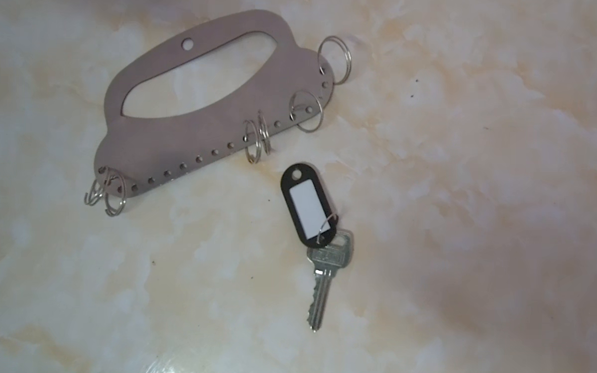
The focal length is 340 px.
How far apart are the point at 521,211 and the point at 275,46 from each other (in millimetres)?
174

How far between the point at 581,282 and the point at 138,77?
28.4 centimetres

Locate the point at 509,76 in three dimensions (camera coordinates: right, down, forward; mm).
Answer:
(125, -61, 182)

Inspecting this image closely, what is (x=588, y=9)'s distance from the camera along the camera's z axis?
178 millimetres

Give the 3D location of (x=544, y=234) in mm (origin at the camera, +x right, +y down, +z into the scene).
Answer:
(135, 25, 160)

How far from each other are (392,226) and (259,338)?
9.4 centimetres

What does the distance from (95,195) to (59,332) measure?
0.246 feet

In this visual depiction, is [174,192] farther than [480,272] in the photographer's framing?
Yes

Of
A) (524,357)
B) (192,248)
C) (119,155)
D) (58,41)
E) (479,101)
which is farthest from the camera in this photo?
(58,41)

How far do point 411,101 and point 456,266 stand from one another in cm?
9.3

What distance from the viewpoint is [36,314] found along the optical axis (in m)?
0.221

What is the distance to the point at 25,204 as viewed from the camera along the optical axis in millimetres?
238

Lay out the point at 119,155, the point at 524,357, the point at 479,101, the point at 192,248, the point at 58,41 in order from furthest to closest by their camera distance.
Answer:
the point at 58,41 → the point at 119,155 → the point at 192,248 → the point at 479,101 → the point at 524,357

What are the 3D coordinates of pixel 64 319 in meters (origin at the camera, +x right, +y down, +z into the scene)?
(-0.129, 0.072, 0.217)

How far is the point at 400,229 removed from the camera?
0.180 meters

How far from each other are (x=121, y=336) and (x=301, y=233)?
11.5 centimetres

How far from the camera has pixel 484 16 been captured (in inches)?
7.59

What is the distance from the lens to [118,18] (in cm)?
25.1

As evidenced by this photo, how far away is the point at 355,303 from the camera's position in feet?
0.585

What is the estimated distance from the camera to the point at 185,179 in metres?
0.217

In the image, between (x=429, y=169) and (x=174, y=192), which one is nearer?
(x=429, y=169)

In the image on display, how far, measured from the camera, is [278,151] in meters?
0.207
